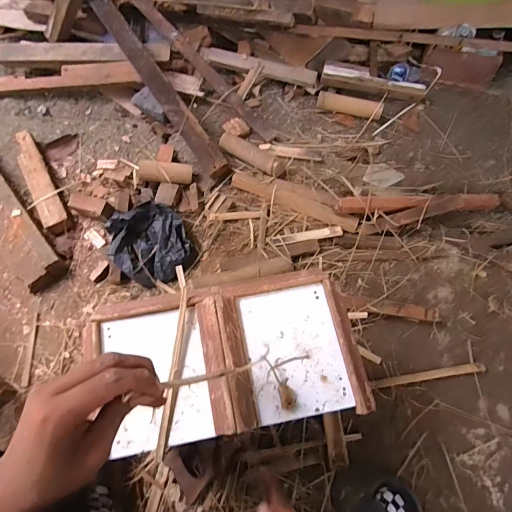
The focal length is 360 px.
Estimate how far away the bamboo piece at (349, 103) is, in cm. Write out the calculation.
Endpoints: (317, 99), (382, 112)
Real size ~ 19.4 cm
Size in pixels = sqrt((382 - 317)**2 + (112 - 99)**2) = 66 px
Depth = focal length * real size / size in pixels = 360 * 19.4 / 66 = 105.8 cm
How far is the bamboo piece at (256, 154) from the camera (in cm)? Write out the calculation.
Endpoints: (220, 137), (284, 172)
Real size ~ 19.8 cm
Size in pixels = sqrt((284 - 220)**2 + (172 - 137)**2) = 73 px
Depth = focal length * real size / size in pixels = 360 * 19.8 / 73 = 97.6 cm
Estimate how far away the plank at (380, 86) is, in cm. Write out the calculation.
Endpoints: (321, 72), (426, 90)
Real size ~ 31.2 cm
Size in pixels = sqrt((426 - 321)**2 + (90 - 72)**2) = 107 px
Depth = focal length * real size / size in pixels = 360 * 31.2 / 107 = 105.0 cm
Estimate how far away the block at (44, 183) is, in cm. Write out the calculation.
Endpoints: (17, 133), (60, 233)
Real size ~ 29.4 cm
Size in pixels = sqrt((60 - 17)**2 + (233 - 133)**2) = 109 px
Depth = focal length * real size / size in pixels = 360 * 29.4 / 109 = 97.1 cm
